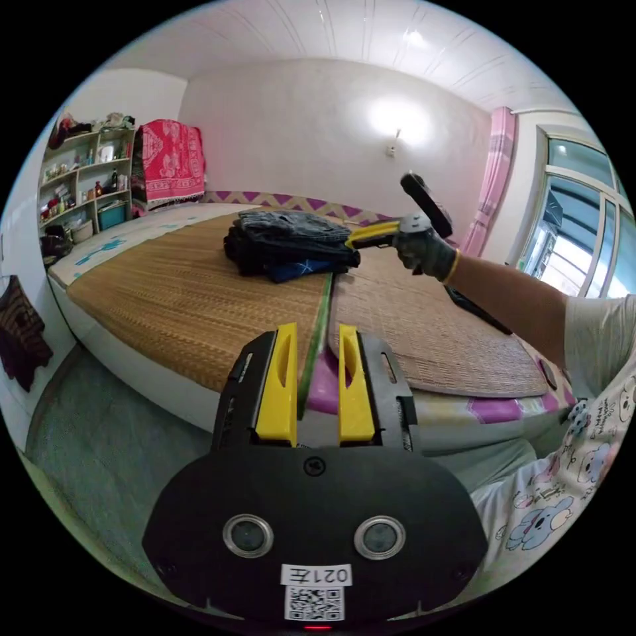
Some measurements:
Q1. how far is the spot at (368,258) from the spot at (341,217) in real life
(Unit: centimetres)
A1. Best guess: 149.6 centimetres.

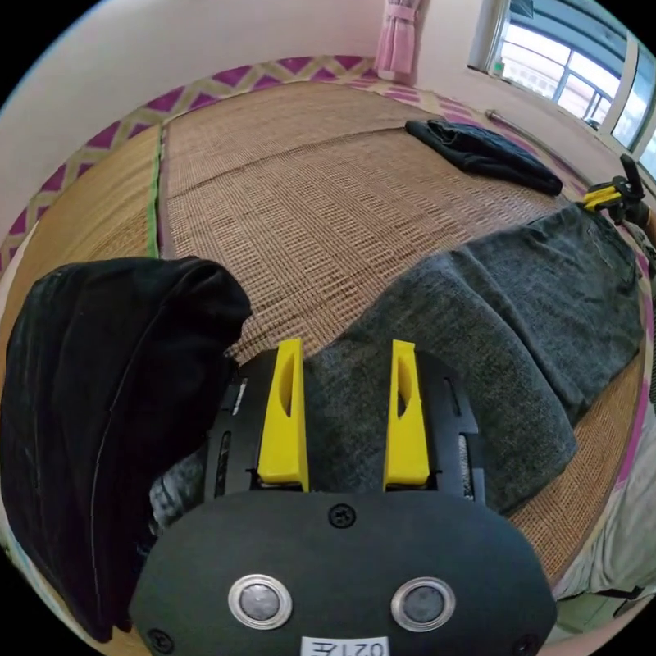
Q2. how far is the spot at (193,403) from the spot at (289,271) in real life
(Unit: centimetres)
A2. Best guess: 19.3 centimetres.

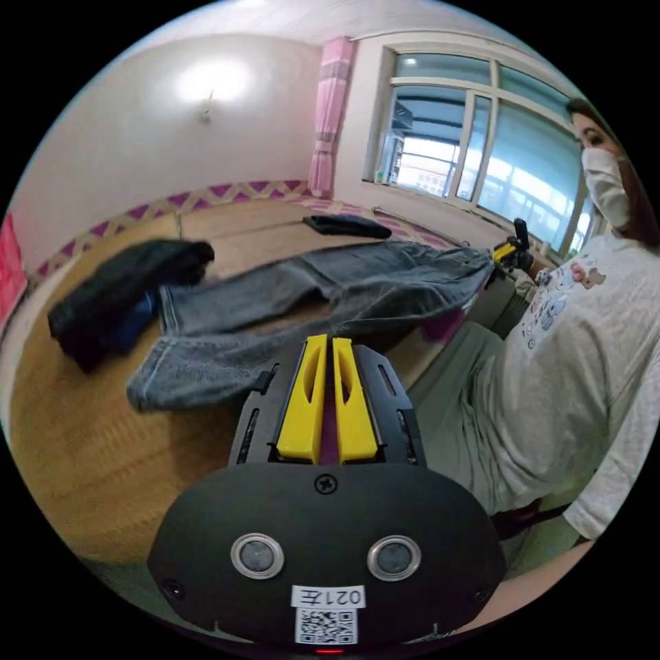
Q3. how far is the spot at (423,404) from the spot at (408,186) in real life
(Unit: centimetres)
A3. Best guess: 204.7 centimetres.

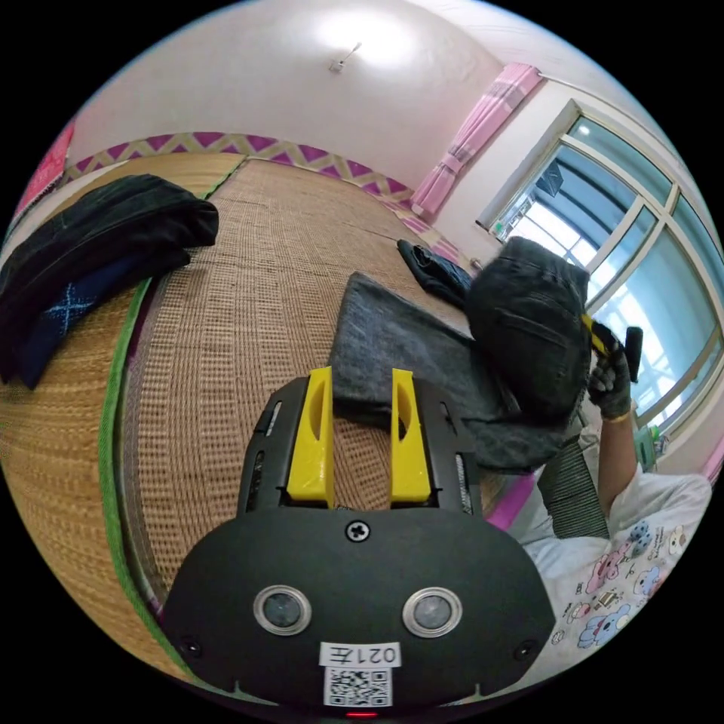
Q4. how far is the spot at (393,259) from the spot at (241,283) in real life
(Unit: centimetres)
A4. Best guess: 47.4 centimetres.

